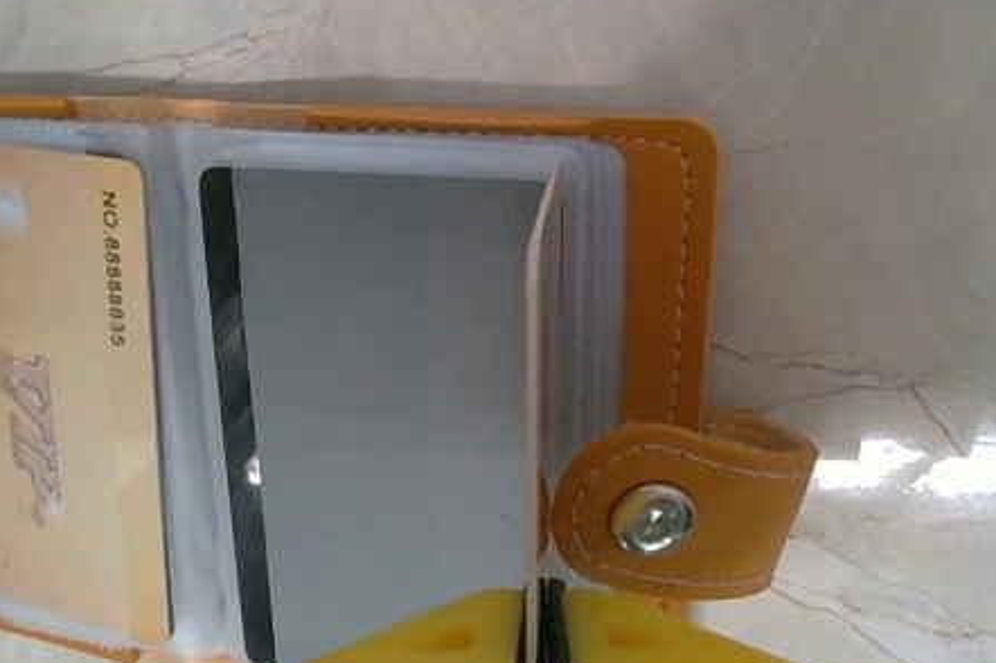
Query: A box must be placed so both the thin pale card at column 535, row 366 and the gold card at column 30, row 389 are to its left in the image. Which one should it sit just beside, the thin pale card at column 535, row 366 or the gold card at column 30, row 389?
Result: The thin pale card.
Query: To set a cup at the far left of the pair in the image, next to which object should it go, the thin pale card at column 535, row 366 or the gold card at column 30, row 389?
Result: The gold card.
